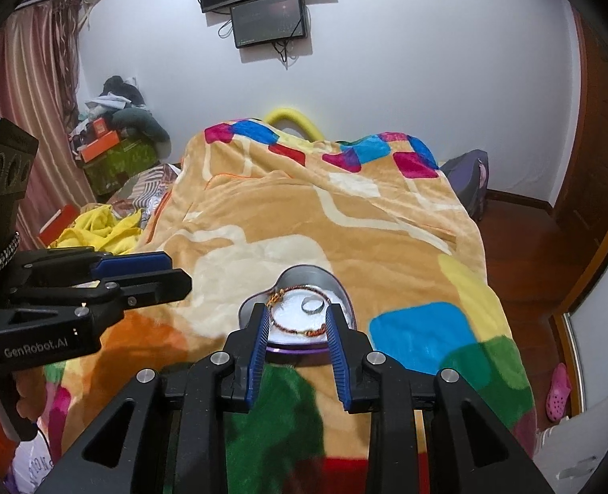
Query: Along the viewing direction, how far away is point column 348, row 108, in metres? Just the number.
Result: 1.226
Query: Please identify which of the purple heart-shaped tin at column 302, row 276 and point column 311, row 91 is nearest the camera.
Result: purple heart-shaped tin at column 302, row 276
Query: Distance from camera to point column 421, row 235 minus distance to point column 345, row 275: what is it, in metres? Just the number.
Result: 0.066
